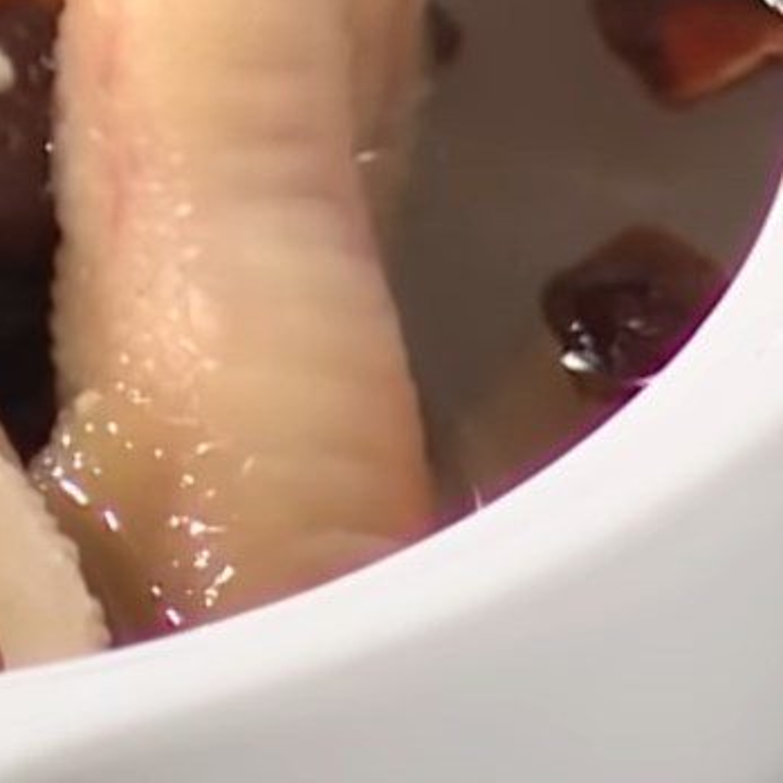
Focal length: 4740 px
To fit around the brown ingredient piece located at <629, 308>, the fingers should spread 1.1 cm.
